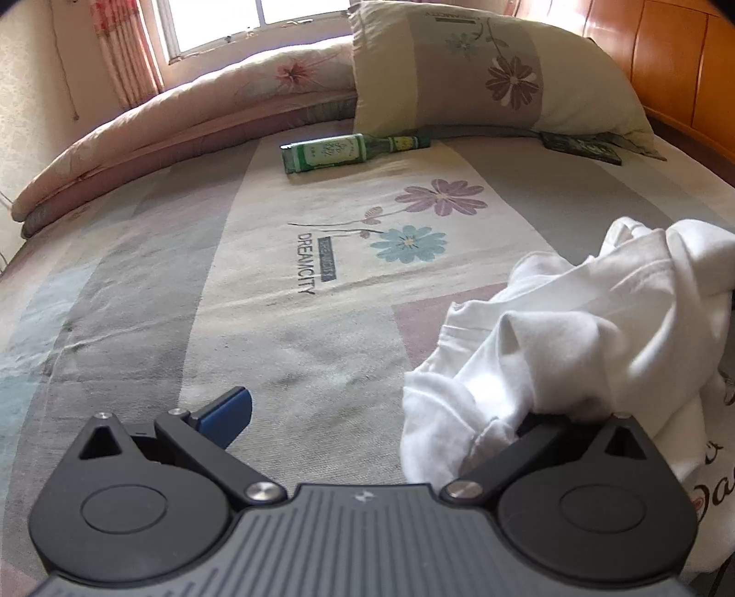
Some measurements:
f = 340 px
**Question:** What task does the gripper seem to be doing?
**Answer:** It seems to be picking up or moving a crumpled white cloth on a bed.

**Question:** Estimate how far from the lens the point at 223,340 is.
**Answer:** about 25.4 centimetres

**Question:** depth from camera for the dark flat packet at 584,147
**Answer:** about 46.0 centimetres

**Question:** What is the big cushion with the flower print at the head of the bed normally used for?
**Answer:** Resting the head while sleeping

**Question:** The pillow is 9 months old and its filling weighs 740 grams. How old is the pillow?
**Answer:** The pillow is 9 months old.

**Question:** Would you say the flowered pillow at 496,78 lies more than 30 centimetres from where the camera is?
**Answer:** yes

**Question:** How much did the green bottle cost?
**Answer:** The photo doesn't show what the green bottle cost, so I can't tell.

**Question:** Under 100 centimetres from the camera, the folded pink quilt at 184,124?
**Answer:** yes

